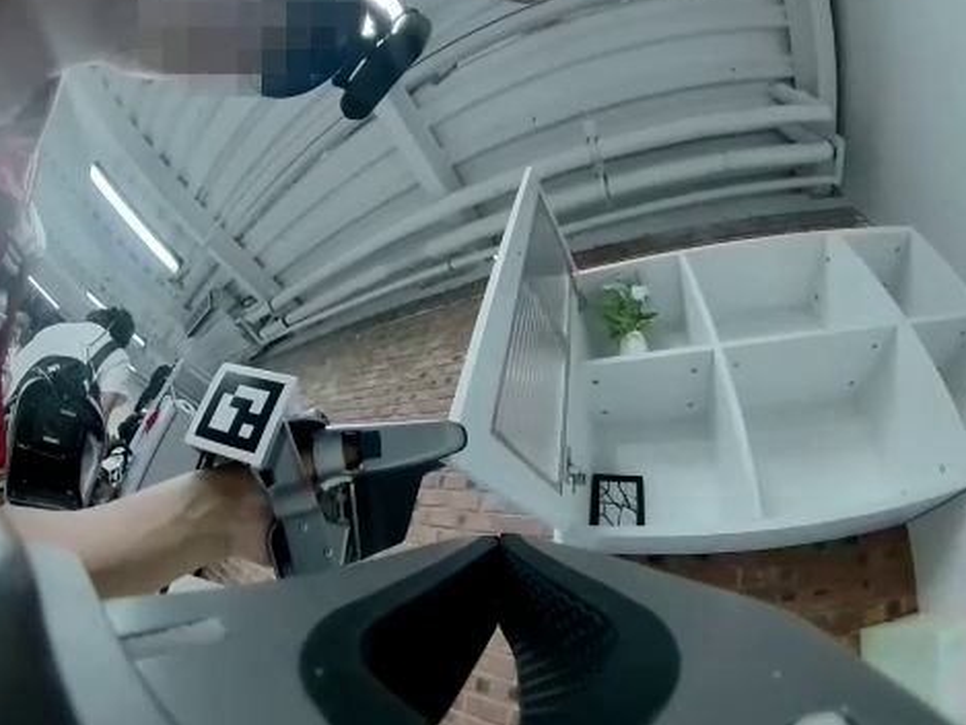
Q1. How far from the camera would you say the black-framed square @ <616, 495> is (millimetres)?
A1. Approx. 637 millimetres

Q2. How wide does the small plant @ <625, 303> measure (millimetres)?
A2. Approx. 126 millimetres

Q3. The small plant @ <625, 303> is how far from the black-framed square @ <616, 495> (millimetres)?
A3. Approx. 470 millimetres

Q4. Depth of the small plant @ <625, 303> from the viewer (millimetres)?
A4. Approx. 753 millimetres

